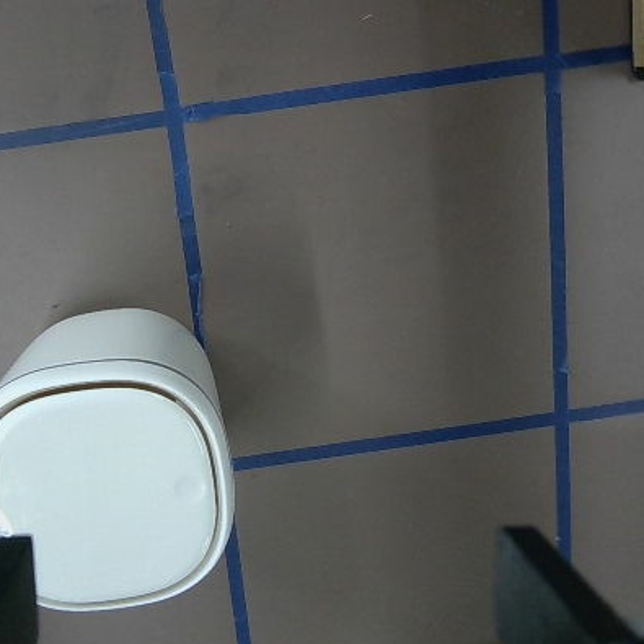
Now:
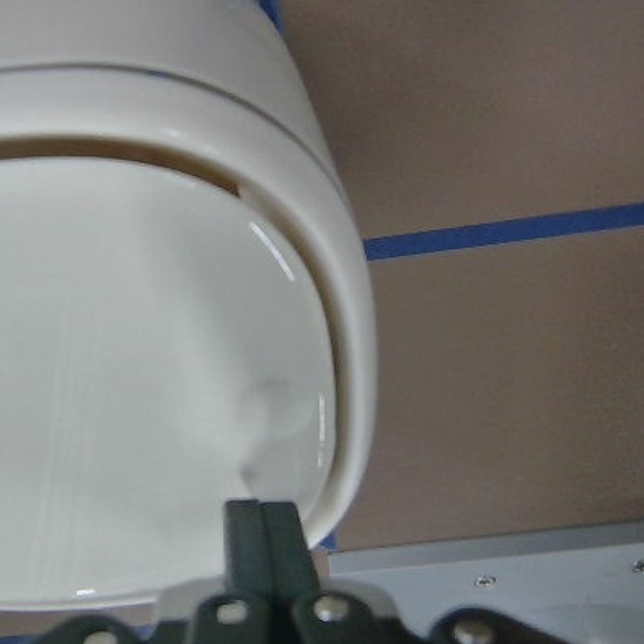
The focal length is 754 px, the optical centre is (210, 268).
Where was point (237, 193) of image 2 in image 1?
[174, 400]
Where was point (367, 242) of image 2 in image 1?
[256, 456]
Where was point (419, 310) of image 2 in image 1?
[290, 500]
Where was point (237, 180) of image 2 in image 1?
[175, 397]
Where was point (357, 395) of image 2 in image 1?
[222, 487]
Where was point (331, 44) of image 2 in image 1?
[229, 352]
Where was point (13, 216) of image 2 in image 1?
[100, 408]
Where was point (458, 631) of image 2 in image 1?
on the gripper
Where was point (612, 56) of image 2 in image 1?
[366, 358]
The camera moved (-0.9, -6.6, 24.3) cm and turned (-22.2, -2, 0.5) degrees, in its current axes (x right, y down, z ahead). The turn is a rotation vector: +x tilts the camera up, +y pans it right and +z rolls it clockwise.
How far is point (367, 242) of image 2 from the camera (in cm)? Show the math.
Same point in image 1: (256, 456)
Lens distortion: small
Corrected for the turn = (256, 456) rotated by (22.2, 2, -0.5) degrees = (282, 159)
Disparity in x = 282 − 367 = -85 px
Pixels from centre = 282 − 210 = 72 px
Depth = (focal length × move right − pixels from centre × move ahead) ÷ disparity = (754 × (-0.9) − 72 × 24.3) ÷ (-85) = (-678.6 − 1749.6) ÷ (-85) = -2428.2 ÷ (-85) = 28.6 cm
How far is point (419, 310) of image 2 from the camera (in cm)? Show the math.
Same point in image 1: (290, 500)
Lens distortion: small
Corrected for the turn = (290, 500) rotated by (22.2, 2, -0.5) degrees = (314, 200)
Disparity in y = 200 − 310 = -110 px
Pixels from centre = 200 − 268 = -68 px
Depth = (focal length × move down − pixels from centre × move ahead) ÷ disparity = (754 × (-6.6) − (-68) × 24.3) ÷ (-110) = (-4976.4 − (-1652.4)) ÷ (-110) = -3324 ÷ (-110) = 30.2 cm
